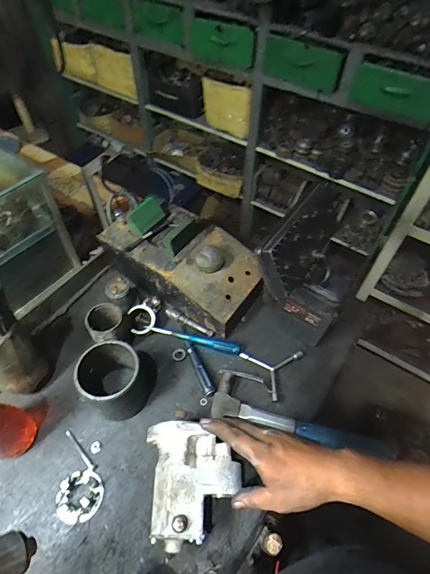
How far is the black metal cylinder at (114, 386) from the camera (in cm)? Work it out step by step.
Edges: (73, 380), (155, 380)
Actual size ≈ 15.1 cm
Size in the image = 155 - 73 = 82 px
Focal length ≈ 350 px
Distance = focal length × actual size / size in the image = 350 × 15.1 / 82 = 64.5 cm
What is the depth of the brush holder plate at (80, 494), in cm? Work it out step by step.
Edges: (80, 470), (80, 524)
Actual size ≈ 8.7 cm
Size in the image = 524 - 470 = 54 px
Distance = focal length × actual size / size in the image = 350 × 8.7 / 54 = 56.4 cm
